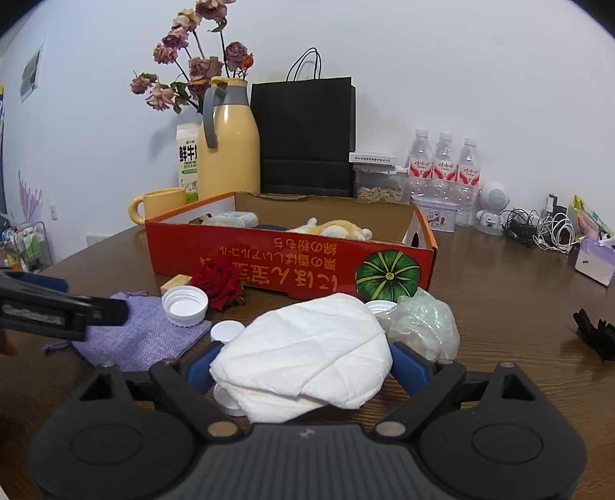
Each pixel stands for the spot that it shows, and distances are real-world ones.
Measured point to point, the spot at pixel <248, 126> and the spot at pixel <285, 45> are 341 mm apart.
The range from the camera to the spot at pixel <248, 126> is 516 mm.
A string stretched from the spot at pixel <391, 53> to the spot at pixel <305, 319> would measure 744 mm.
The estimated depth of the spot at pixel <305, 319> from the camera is 141 mm.
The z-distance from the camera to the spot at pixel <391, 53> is 539 mm.
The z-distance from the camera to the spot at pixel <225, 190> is 538 mm.
